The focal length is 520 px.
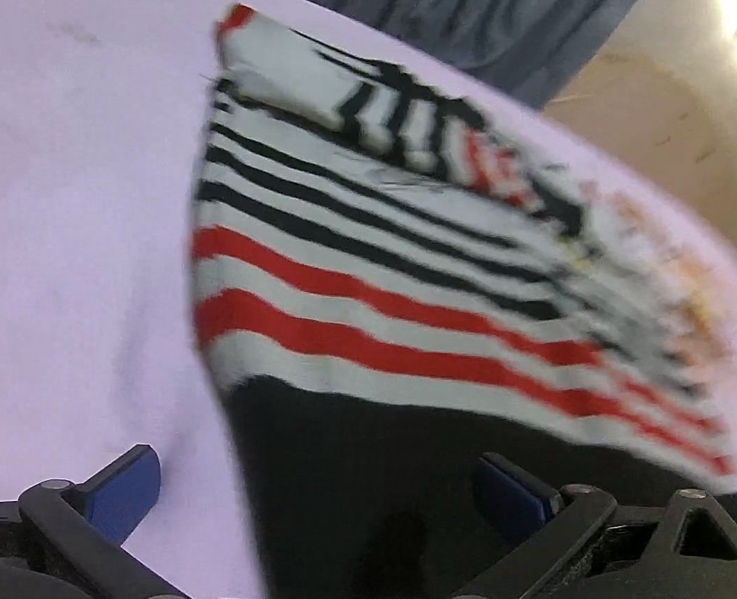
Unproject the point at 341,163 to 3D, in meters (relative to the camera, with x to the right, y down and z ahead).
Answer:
(-0.015, -0.079, 0.294)

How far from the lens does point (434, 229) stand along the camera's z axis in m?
0.29

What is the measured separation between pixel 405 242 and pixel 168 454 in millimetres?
170

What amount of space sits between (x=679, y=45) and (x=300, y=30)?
2135 mm

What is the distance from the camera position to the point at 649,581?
0.195ft

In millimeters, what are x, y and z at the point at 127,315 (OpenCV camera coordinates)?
(-74, 4, 148)

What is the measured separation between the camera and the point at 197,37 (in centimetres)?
33.9

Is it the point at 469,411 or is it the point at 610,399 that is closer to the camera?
the point at 469,411

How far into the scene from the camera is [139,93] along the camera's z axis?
0.24 meters

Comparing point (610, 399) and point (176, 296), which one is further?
point (610, 399)

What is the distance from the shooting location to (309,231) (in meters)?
0.23

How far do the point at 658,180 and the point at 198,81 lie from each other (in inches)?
98.63

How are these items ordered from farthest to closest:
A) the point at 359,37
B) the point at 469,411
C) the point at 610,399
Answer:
the point at 359,37, the point at 610,399, the point at 469,411

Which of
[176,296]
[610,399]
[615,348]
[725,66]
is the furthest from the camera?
[725,66]

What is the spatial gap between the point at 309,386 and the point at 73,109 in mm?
174

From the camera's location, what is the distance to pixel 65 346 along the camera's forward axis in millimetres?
129

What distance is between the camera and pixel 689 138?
2088 millimetres

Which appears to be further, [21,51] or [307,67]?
[307,67]

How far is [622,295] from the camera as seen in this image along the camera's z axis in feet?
1.34

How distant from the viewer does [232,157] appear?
9.40 inches

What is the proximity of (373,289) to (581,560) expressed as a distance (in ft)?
0.51

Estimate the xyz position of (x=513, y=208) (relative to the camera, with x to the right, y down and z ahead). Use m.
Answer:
(0.116, -0.073, 0.401)
